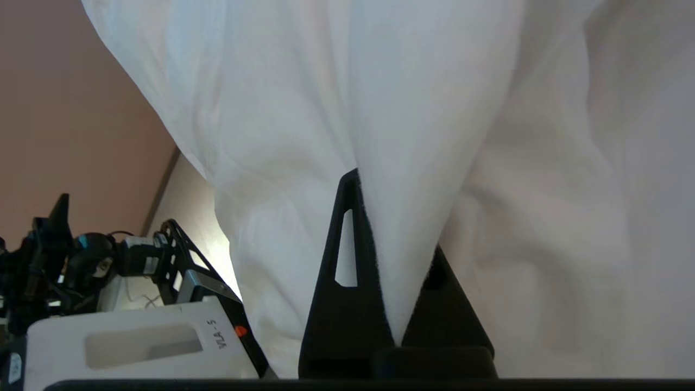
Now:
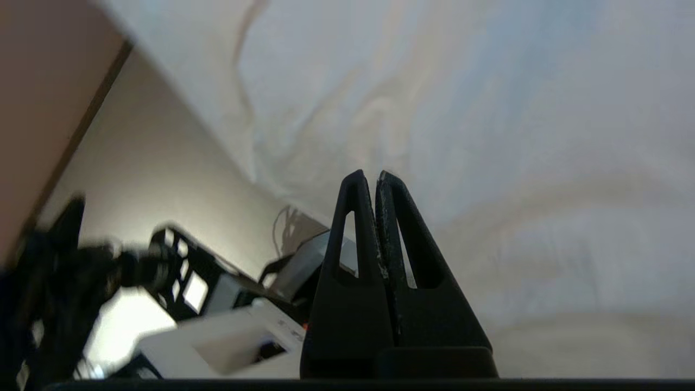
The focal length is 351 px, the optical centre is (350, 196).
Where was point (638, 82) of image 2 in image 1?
[303, 47]
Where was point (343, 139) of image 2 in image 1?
[216, 131]
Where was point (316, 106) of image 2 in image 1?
[198, 95]
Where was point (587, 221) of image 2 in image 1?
[282, 252]
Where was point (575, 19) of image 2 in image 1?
out of view
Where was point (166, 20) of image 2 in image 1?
[119, 18]
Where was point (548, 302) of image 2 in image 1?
[277, 351]
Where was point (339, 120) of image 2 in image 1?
[210, 110]
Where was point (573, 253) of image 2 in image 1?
[277, 293]
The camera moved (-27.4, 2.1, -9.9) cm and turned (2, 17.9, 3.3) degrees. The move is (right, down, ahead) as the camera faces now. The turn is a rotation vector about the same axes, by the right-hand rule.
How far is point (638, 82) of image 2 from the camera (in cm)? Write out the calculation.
In image 1: (303, 47)
Lens distortion: small
With the camera's turn undone = (303, 47) rotated by (-2, -17.9, -3.3) degrees = (175, 54)
Shift in x = 175 - 638 = -463 px
Pixels from centre = 175 - 350 = -175 px
Depth = (focal length * move right - pixels from centre * move ahead) / shift = (351 * (-27.4) - (-175) * (-9.9)) / (-463) = (-9617.4 - 1732.5) / (-463) = -11349.9 / (-463) = 24.5 cm
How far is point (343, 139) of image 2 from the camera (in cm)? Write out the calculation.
In image 1: (216, 131)
Lens distortion: small
With the camera's turn undone = (216, 131) rotated by (-2, -17.9, -3.3) degrees = (65, 145)
Shift in x = 65 - 343 = -278 px
Pixels from centre = 65 - 350 = -285 px
Depth = (focal length * move right - pixels from centre * move ahead) / shift = (351 * (-27.4) - (-285) * (-9.9)) / (-278) = (-9617.4 - 2821.5) / (-278) = -12438.9 / (-278) = 44.7 cm
